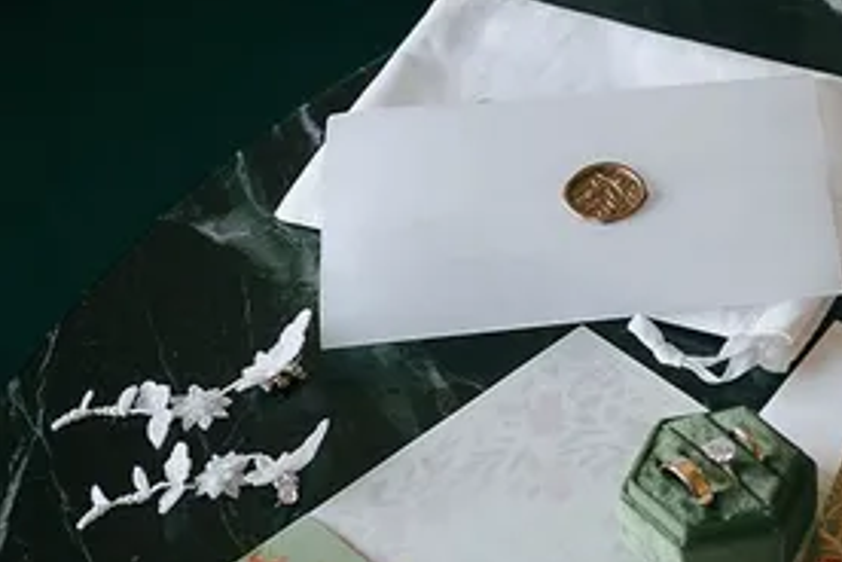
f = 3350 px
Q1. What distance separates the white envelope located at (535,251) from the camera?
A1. About 101.9 cm

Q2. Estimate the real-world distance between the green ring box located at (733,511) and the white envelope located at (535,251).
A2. About 14.1 cm

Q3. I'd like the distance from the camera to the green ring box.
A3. About 91.4 cm

